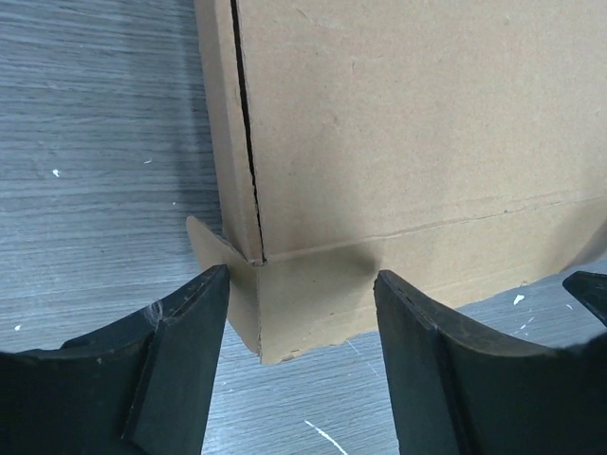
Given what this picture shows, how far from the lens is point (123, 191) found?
167 millimetres

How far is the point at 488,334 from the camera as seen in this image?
0.269 ft

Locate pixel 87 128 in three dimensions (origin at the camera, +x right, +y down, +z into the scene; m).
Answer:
(-0.091, -0.043, 0.155)

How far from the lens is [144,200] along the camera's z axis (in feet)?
0.56

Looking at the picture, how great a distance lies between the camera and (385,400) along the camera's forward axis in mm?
261

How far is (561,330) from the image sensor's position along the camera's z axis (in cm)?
31.4

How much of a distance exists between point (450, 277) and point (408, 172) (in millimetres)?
59

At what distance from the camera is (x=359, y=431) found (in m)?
0.26

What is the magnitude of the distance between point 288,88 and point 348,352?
6.94 inches

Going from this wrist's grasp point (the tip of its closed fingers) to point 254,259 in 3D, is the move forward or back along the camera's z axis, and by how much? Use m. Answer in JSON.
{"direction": "back", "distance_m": 0.022}

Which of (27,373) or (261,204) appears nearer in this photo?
(27,373)

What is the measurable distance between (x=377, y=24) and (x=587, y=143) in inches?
5.32

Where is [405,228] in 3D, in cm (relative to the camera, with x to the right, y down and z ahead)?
(4.0, 0.0, 14.7)

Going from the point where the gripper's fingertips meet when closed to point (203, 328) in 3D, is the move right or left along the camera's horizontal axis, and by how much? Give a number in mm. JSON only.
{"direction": "left", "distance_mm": 29}

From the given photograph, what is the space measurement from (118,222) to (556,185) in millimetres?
210

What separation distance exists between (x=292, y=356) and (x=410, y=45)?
12.5 cm

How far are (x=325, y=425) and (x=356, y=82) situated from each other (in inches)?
8.58

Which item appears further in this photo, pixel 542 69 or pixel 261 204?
pixel 542 69

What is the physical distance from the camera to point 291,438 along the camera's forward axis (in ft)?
0.79

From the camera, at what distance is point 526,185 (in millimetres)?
169

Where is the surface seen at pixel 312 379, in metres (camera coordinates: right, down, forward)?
(0.005, 0.094, 0.233)

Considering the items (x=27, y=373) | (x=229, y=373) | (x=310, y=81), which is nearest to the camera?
(x=27, y=373)

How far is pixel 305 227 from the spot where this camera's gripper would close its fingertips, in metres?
0.03

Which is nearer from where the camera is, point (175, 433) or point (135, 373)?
point (135, 373)

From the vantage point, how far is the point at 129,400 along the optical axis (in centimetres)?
6.7

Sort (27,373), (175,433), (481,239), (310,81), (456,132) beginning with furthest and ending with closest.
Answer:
(481,239) → (456,132) → (310,81) → (175,433) → (27,373)

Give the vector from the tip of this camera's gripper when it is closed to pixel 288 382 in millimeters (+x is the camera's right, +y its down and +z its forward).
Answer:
(-7, 77, 77)
